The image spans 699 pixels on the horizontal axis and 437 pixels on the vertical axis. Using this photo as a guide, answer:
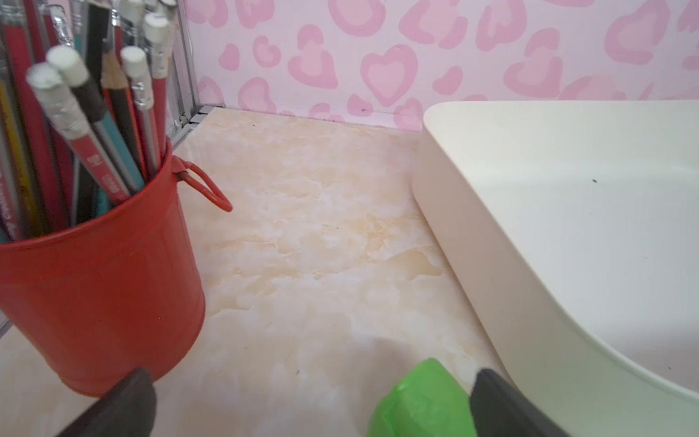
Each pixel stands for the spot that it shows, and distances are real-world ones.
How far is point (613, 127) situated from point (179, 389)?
0.44 meters

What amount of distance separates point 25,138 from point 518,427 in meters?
0.17

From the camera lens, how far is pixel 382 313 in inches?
9.28

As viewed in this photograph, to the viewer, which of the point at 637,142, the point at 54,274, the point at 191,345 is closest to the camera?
the point at 54,274

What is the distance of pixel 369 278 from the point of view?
25.5 centimetres

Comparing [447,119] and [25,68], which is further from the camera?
[447,119]

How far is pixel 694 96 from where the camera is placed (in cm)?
42.9

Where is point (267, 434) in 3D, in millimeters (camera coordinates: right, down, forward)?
(-44, 106, 174)

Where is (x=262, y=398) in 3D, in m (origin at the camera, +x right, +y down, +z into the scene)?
(-0.051, 0.095, 0.185)

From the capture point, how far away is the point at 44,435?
155mm

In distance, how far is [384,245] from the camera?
283mm

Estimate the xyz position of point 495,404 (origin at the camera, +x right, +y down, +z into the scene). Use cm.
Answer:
(3.6, 4.4, 9.1)

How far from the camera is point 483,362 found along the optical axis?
22.1 centimetres

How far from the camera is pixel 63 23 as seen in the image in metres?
0.10

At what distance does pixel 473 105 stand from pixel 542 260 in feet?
0.46

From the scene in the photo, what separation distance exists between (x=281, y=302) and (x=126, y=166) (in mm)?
141

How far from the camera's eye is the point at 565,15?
386 mm

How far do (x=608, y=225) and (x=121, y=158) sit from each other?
1.279 feet

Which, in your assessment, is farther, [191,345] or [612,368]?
[191,345]

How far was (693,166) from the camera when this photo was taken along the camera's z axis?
1.300ft

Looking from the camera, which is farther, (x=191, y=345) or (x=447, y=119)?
(x=447, y=119)

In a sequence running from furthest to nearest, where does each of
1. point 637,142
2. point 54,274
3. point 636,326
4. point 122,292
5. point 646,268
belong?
1. point 637,142
2. point 646,268
3. point 636,326
4. point 122,292
5. point 54,274
